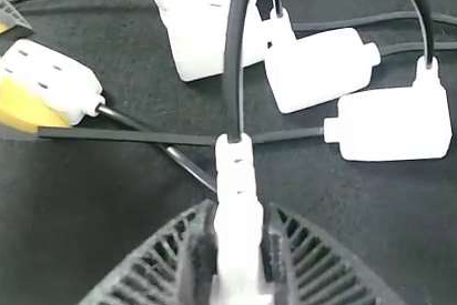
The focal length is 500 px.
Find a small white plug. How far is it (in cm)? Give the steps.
Position in the image: (68, 88)
Opposite edges: (11, 46), (96, 108)
Apparent size = √((96 - 11)² + (108 - 46)²) = 105 px
Actual size ≈ 5.6 cm
Distance = focal length × actual size / apparent size = 500 × 5.6 / 105 = 26.7 cm
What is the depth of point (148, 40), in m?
0.287
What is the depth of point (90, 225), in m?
0.240
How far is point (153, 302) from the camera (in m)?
0.095
